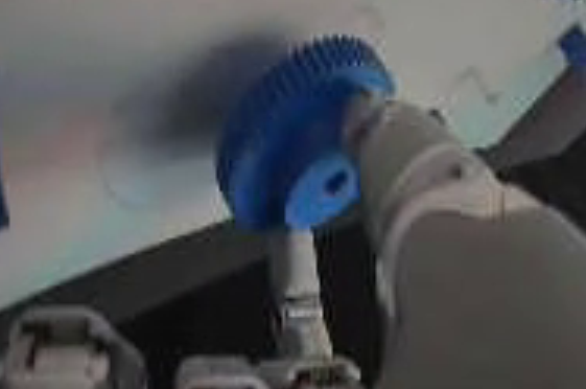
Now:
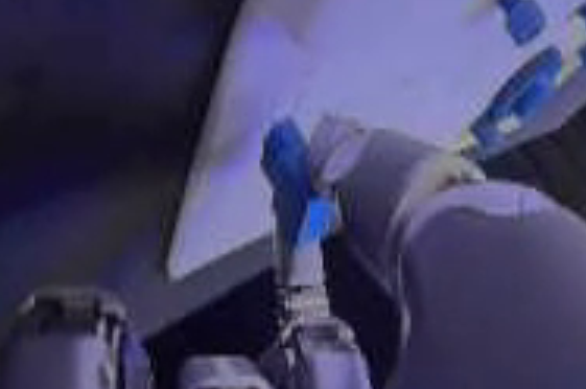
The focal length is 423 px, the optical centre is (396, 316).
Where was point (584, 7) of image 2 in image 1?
out of view
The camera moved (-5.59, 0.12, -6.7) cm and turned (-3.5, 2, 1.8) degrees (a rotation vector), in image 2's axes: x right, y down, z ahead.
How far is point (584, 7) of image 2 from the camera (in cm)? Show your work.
Same point in image 1: out of view, so can't triangulate
Depth ≈ 20.7 cm
